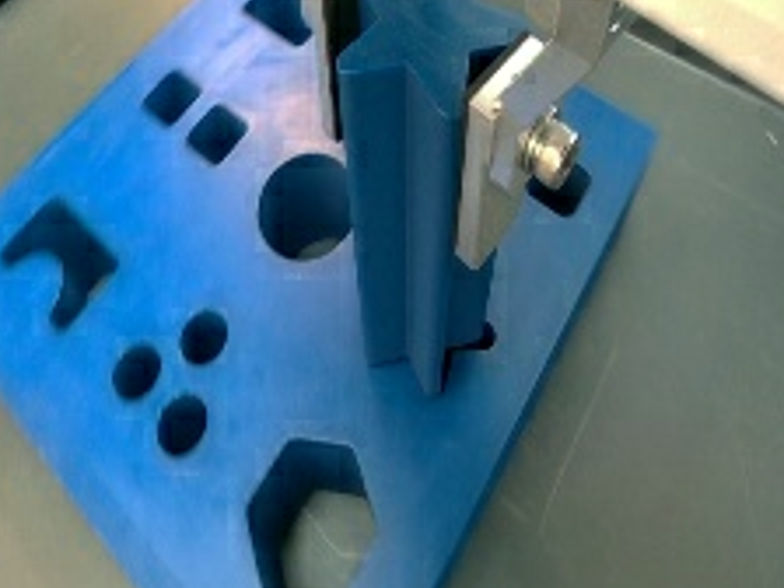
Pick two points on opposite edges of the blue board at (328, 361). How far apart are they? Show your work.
Physical span ≈ 23.3 cm
Edge pixels: (9, 190), (502, 455)
Apparent span = √((502 − 9)² + (455 − 190)²) = 560 px
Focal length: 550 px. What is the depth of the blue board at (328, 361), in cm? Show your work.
Distance = focal length × physical span / apparent span = 550 × 23.3 / 560 = 22.9 cm
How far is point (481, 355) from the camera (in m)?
0.201
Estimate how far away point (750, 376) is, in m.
0.242
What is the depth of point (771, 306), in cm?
25.5
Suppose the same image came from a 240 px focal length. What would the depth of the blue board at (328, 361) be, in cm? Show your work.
Distance = focal length × physical span / apparent span = 240 × 23.3 / 560 = 10.0 cm
